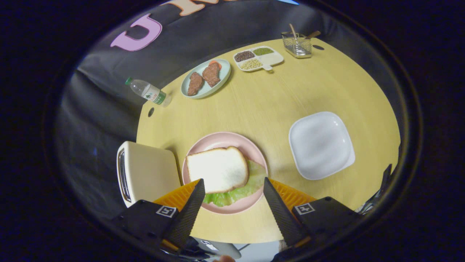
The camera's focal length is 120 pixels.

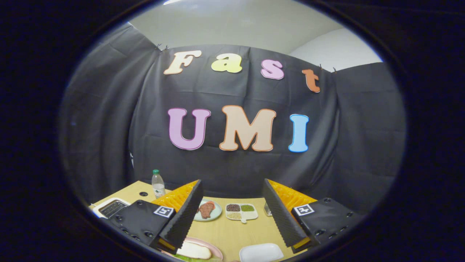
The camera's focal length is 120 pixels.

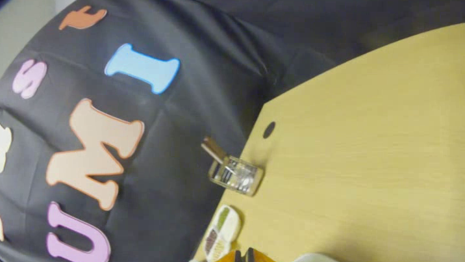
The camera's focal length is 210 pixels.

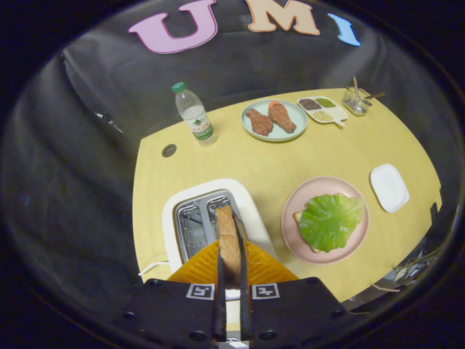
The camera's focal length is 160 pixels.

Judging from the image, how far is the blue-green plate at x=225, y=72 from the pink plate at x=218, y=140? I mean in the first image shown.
27 cm
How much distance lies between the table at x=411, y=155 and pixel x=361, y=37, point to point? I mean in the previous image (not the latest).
roughly 68 cm
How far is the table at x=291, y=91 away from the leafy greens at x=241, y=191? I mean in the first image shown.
approx 30 cm
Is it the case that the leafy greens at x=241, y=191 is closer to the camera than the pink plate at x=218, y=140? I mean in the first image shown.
Yes
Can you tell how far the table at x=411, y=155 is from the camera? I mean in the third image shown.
Its depth is about 17 cm.
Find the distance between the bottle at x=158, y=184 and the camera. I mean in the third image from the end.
Maybe 42 cm.
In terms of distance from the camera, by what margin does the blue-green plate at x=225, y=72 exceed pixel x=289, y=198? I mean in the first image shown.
The blue-green plate at x=225, y=72 is 27 cm farther back.
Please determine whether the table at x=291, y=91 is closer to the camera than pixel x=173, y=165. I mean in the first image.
Yes
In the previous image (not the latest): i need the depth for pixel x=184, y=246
Pixel x=184, y=246 sits about 69 cm away.
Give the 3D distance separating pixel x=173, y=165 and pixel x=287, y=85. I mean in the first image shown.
Somewhere around 41 cm.
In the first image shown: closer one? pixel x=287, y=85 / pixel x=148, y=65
Closer: pixel x=287, y=85
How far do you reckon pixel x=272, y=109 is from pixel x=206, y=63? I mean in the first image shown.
roughly 37 cm
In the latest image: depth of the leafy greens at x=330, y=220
The depth is 26 cm.
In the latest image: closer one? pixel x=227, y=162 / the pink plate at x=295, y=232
I'd say the pink plate at x=295, y=232.
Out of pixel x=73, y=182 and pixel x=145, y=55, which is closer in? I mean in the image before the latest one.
Pixel x=73, y=182 is in front.
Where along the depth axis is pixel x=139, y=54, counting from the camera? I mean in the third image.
I'd estimate 79 cm.
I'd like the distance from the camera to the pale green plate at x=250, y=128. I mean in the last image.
That's 46 cm.
